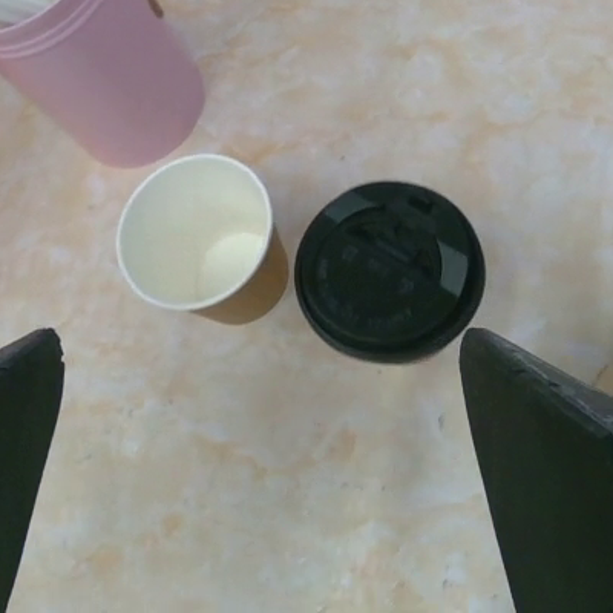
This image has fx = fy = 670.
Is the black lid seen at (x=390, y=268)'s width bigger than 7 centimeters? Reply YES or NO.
YES
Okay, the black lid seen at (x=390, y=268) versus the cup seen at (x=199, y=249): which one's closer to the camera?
the black lid
